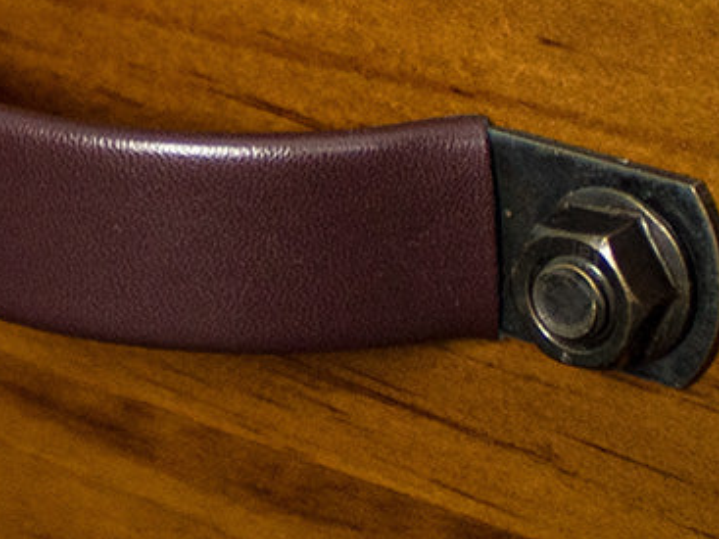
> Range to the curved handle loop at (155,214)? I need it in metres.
0.42m.
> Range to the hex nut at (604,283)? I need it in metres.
0.40m.
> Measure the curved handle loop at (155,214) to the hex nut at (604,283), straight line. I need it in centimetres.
5cm.
